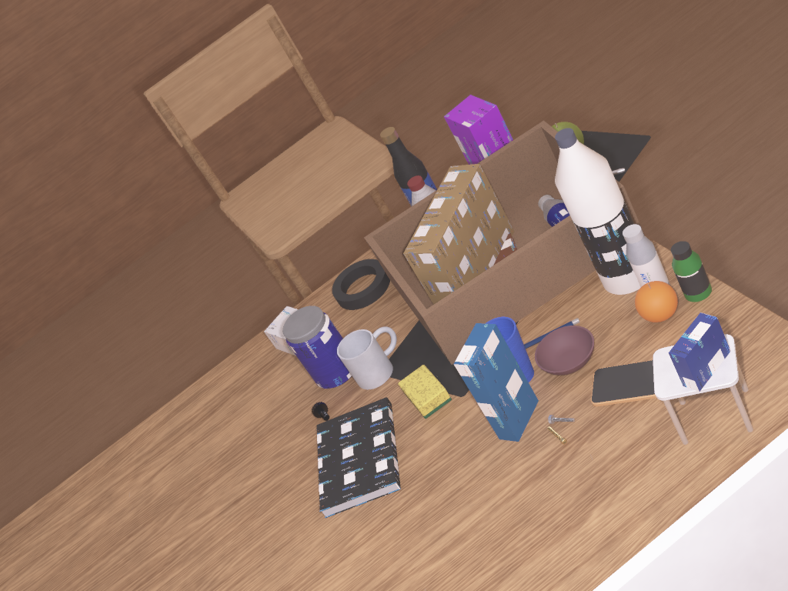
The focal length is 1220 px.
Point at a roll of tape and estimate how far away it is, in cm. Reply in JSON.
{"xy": [365, 294], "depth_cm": 230.0}
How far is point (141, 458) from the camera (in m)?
2.287
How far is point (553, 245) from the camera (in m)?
2.042
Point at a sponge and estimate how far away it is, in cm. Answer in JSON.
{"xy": [425, 391], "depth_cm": 202.7}
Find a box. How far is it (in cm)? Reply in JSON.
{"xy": [699, 352], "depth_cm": 163.5}
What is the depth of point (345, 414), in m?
2.091
